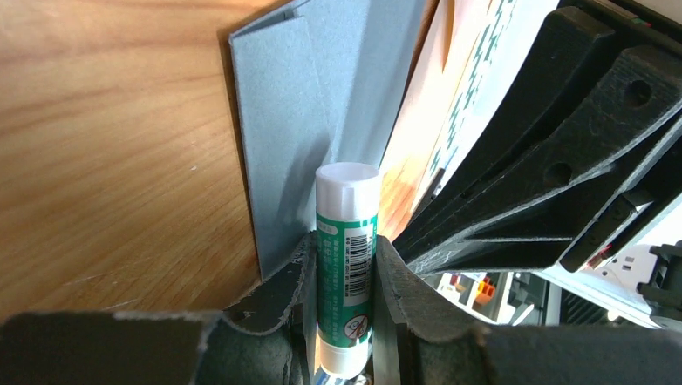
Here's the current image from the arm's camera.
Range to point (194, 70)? About 6.2 centimetres.
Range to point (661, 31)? The camera is 11.8 centimetres from point (661, 31).
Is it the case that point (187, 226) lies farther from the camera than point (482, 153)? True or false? false
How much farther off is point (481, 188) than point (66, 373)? Around 11.6 centimetres deeper.
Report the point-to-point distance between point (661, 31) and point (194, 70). Best guess: 14.2 centimetres.
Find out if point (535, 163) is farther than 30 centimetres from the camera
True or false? false
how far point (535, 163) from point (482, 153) Somewhere around 2.2 centimetres.
